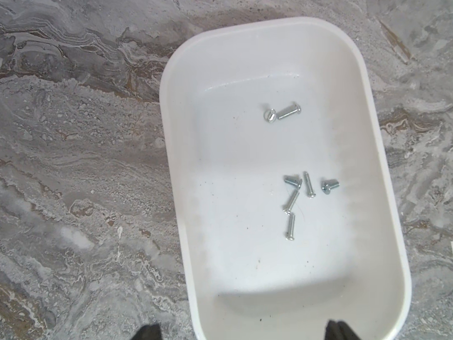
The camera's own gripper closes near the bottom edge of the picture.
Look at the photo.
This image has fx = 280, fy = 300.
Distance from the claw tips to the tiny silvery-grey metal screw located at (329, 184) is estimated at 191 mm.
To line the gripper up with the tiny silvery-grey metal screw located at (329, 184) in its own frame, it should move 81 mm right and 40 mm down.
